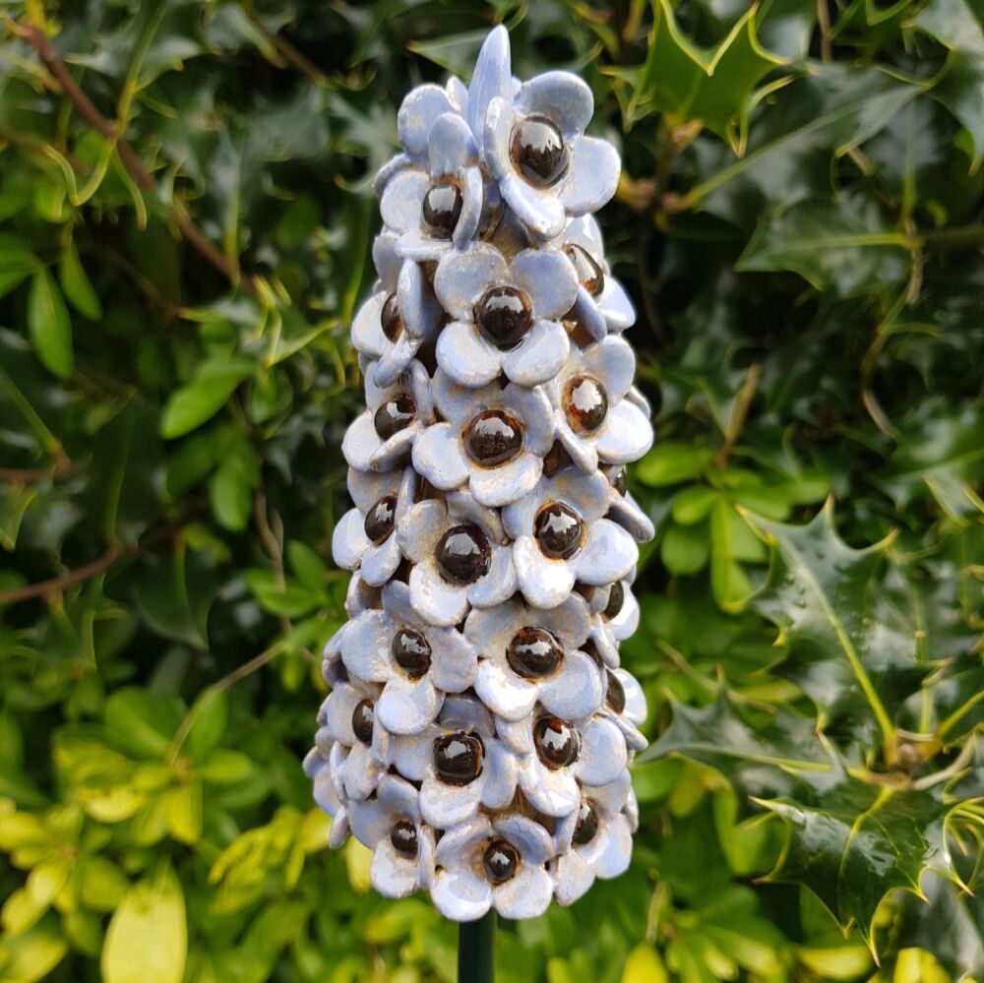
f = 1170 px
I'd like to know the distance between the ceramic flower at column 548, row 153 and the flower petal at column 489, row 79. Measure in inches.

I get 0.7 in.

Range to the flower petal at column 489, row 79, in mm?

Around 215 mm.

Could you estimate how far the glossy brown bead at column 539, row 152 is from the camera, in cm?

Looks like 21.0 cm.

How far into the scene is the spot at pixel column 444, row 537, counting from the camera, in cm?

It's about 22.6 cm away.

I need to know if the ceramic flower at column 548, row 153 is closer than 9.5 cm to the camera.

No.

